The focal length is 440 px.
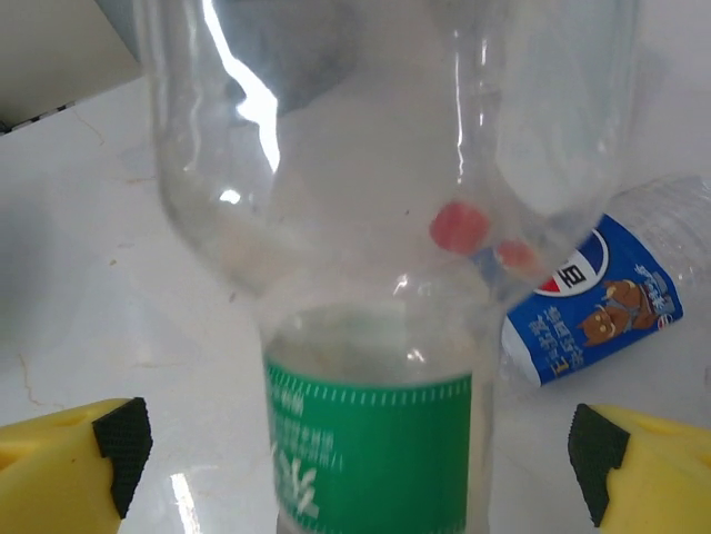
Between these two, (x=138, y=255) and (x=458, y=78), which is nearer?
(x=138, y=255)

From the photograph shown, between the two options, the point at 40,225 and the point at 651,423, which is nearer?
the point at 651,423

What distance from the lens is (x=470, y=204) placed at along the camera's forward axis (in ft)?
1.011

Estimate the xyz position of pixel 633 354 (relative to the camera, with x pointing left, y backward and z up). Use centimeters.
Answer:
(-14.8, -22.8, -4.6)

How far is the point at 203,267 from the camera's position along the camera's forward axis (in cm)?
30.3

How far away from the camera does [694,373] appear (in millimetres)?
219

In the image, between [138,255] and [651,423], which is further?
[138,255]

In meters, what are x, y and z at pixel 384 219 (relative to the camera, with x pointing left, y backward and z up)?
(-0.023, -0.316, 0.034)

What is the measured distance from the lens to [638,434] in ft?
0.244

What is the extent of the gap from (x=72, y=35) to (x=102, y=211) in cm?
26.1

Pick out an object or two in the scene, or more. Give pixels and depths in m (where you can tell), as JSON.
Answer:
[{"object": "green-labelled bottle", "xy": [367, 446]}, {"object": "blue-labelled bottle", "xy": [589, 295], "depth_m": 0.201}]

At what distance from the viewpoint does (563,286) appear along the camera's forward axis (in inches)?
8.04

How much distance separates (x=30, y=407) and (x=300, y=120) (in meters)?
0.283

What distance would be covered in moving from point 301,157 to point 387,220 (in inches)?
3.84

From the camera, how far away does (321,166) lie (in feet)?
1.146

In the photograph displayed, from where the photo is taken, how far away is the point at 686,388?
215 millimetres

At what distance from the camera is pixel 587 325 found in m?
0.198

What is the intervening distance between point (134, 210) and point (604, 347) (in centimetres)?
33.3
